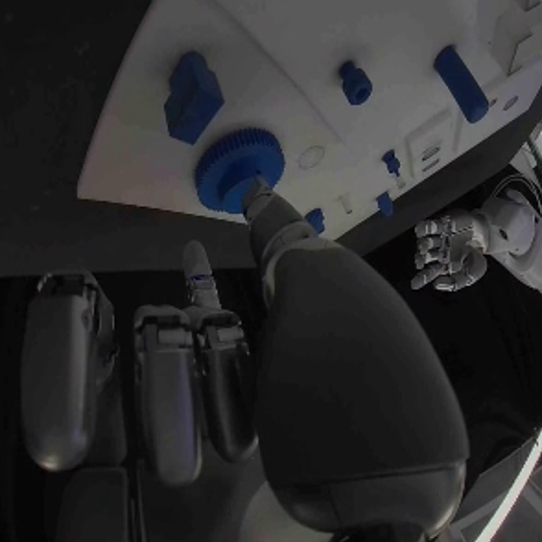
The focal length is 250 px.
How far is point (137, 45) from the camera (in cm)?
7.0
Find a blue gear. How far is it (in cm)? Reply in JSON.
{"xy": [227, 166], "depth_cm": 13.7}
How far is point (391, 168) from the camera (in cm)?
21.6
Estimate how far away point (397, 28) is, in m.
0.083
